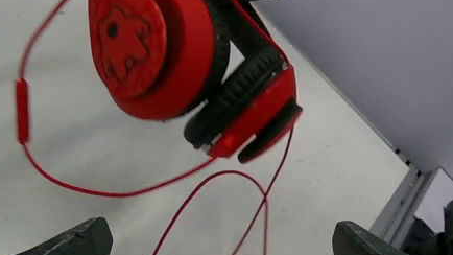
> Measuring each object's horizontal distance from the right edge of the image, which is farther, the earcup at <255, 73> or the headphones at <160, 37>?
The headphones
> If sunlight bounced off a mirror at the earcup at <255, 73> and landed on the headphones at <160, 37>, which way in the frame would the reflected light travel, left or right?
Left
